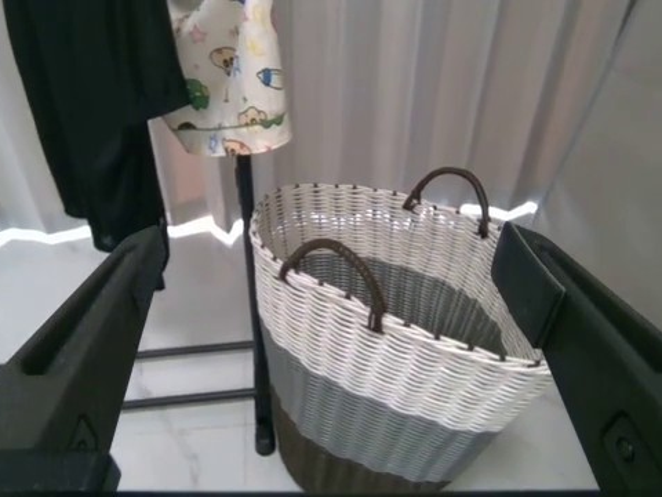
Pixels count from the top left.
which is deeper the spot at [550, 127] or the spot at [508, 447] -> The spot at [550, 127]
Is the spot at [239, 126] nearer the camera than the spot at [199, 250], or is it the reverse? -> The spot at [239, 126]
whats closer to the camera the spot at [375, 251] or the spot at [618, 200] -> The spot at [375, 251]
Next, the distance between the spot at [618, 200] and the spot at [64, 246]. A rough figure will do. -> Around 160 centimetres
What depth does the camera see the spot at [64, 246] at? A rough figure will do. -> Around 134 centimetres
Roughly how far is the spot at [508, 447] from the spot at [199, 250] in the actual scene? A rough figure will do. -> Around 96 centimetres
